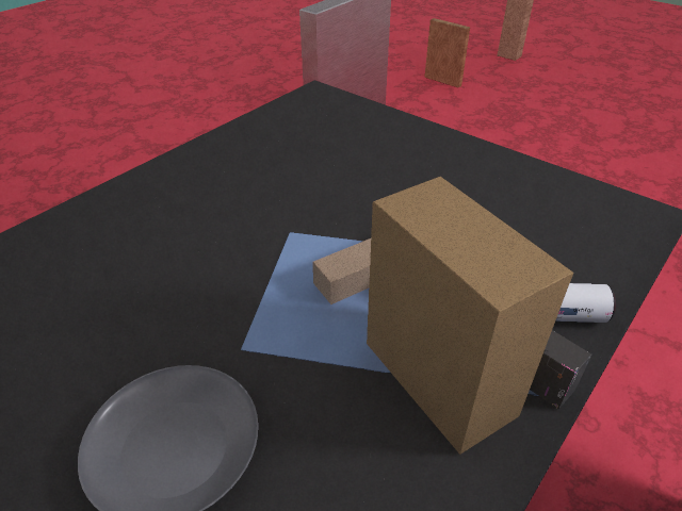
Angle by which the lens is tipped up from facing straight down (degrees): 49
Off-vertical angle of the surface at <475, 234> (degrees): 90
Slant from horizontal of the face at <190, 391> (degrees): 24
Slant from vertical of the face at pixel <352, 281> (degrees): 0
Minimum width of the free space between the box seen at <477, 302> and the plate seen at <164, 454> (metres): 0.17
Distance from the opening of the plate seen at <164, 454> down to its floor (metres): 0.02
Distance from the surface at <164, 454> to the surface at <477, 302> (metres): 0.39
